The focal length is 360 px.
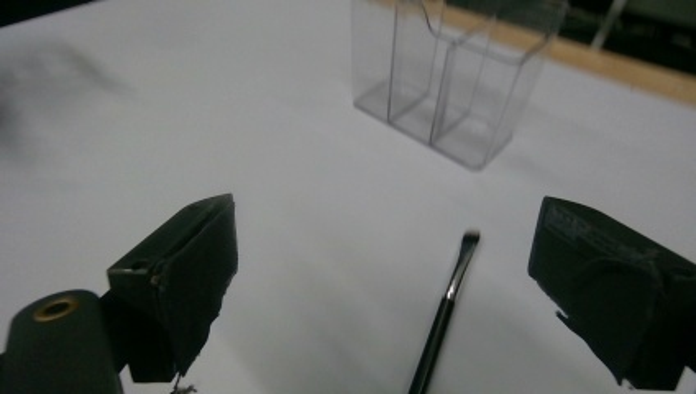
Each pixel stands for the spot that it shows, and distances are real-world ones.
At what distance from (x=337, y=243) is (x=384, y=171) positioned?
0.232ft

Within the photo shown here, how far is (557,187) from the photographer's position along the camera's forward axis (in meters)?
0.249

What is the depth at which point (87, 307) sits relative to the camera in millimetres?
60

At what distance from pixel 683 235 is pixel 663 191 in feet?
0.125

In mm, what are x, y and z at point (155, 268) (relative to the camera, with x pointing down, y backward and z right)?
(13, -63, -34)

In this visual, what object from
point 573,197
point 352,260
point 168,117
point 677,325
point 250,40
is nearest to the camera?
point 677,325

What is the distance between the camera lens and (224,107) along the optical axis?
32.0cm

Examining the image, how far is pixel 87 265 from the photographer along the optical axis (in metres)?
0.217

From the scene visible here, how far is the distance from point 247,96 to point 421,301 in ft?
0.795

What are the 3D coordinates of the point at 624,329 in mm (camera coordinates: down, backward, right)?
(24, -64, 50)

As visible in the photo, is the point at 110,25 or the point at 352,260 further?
the point at 110,25

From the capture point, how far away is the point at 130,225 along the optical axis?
0.775 ft

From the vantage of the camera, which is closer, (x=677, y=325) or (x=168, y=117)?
(x=677, y=325)

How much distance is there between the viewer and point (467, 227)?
23.0 cm

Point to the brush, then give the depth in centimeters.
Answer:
(444, 317), 19.0 centimeters

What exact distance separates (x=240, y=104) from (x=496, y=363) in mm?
281

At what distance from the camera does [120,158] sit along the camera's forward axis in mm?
279

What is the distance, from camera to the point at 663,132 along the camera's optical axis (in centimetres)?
28.6
